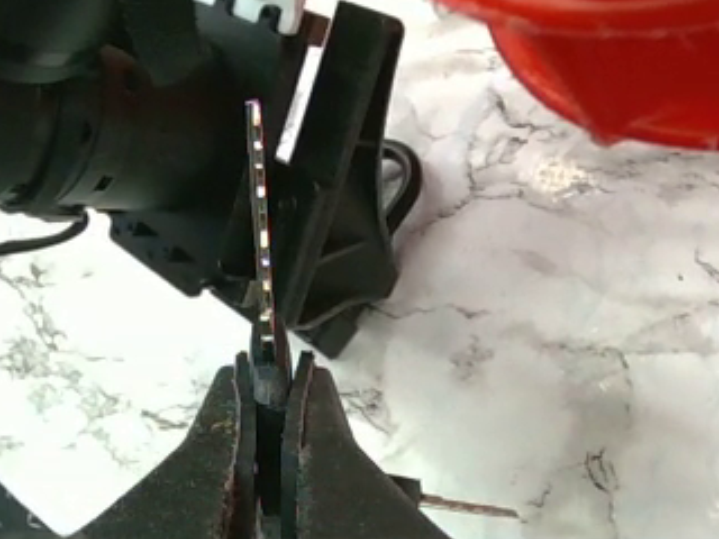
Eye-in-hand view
Operator: Estimate the camera's range to the point at column 340, row 385. Give it in cm.
Robot: 33.9
Operator: Estimate the distance that separates the point at column 77, row 463 and the point at column 88, row 192. Give it in cm.
Robot: 21.5
Operator: Please give distance of the point at column 3, row 236 from the point at column 198, row 189. Give it in cm.
Robot: 32.0
